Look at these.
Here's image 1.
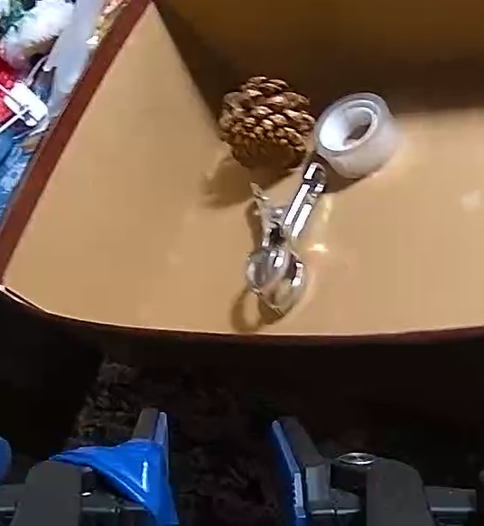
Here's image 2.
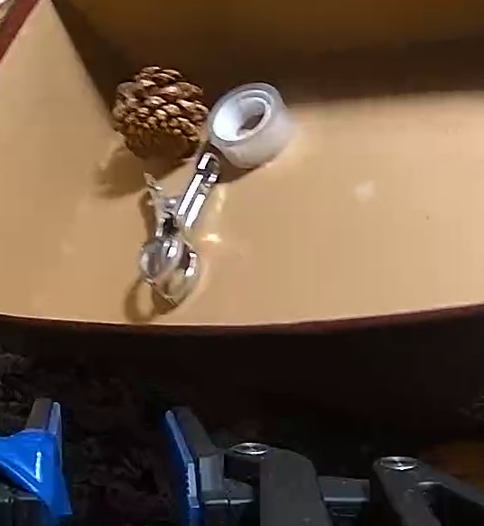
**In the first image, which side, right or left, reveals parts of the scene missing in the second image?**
left

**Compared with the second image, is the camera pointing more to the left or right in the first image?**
left

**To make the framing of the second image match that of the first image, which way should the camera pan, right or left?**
left

